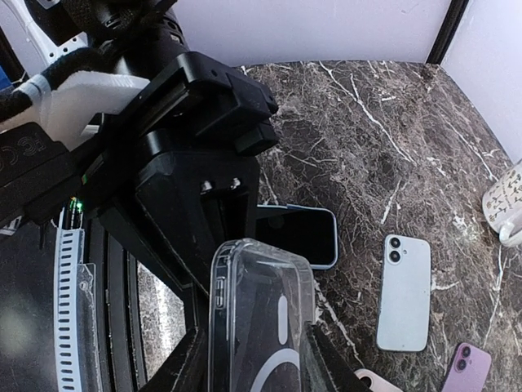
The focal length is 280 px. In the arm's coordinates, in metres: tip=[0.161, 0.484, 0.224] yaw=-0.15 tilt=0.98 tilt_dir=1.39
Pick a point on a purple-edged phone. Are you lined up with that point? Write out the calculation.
Purple-edged phone: pixel (468, 371)
Going straight down, the gripper lands at: (254, 338)
Offset right in the picture ≈ 0.278 m
Offset up in the picture ≈ -0.076 m
Picture right, in the arm's axes = (cos(yaw), sin(yaw)) = (cos(-0.15), sin(-0.15)) = (0.989, -0.149)
Picture up, in the arm's axes = (-sin(yaw), cos(yaw)) = (0.149, 0.989)
Move = offset right × picture right + offset up × picture up = 0.278 × (0.989, -0.149) + (-0.076) × (0.149, 0.989) = (0.264, -0.117) m
Target = tip + move = (0.161, 0.484) + (0.264, -0.117) = (0.425, 0.367) m
Length of the move = √(0.264² + (-0.117)²) = 0.289 m
Lined up (within 0.02 m)? 0.289 ≥ 0.02, so no
